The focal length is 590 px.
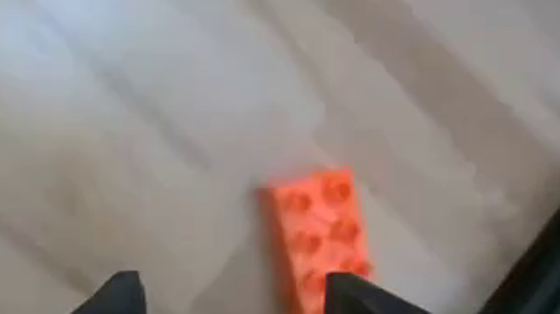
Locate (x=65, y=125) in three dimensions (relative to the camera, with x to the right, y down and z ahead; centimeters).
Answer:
(-8.1, -1.2, 21.5)

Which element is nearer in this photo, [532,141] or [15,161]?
[15,161]

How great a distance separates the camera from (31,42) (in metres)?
0.211

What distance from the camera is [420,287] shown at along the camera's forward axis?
0.268m

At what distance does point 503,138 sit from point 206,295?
151 mm

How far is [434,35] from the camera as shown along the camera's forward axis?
0.884 ft

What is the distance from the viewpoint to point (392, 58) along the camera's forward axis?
263 millimetres

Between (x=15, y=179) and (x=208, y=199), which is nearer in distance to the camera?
(x=15, y=179)

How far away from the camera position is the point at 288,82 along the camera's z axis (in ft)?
0.808

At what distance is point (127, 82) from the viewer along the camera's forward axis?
22.4cm

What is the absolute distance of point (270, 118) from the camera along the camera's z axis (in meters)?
0.244

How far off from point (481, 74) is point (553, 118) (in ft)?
0.140

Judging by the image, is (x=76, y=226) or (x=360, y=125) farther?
(x=360, y=125)

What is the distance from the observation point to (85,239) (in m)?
0.218

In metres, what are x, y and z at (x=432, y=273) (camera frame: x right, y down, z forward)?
(0.066, 0.052, 0.270)

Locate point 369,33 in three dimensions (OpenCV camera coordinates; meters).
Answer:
(0.036, -0.051, 0.259)

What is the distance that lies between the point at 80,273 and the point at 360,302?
0.154 metres

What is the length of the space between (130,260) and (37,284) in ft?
0.122

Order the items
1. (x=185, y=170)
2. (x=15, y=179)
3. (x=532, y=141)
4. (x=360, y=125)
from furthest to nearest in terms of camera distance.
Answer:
(x=532, y=141), (x=360, y=125), (x=185, y=170), (x=15, y=179)

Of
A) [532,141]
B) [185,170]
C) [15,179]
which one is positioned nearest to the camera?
[15,179]

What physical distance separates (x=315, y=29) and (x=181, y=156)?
76 millimetres

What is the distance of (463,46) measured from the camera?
27.4 cm

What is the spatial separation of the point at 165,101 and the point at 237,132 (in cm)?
3.2
